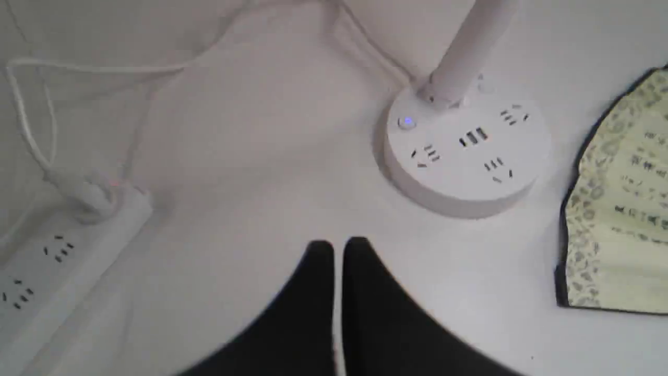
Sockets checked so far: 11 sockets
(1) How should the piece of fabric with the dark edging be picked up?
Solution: Pinch it gently by an edge and lift it slowly, since it looks soft and thin.
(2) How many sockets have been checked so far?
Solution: 11 sockets
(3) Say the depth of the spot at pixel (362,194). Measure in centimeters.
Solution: 43.8 cm
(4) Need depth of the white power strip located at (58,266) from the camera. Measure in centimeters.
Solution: 37.9 cm
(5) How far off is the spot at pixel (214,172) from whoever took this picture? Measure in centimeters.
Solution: 45.8 cm
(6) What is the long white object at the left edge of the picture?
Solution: A power strip
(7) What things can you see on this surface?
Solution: A long white power strip with a plug and cord, a round white socket base with a post, a patterned cream piece with dark edging, and dark gripper fingers.
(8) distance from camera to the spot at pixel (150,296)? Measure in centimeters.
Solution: 39.7 cm
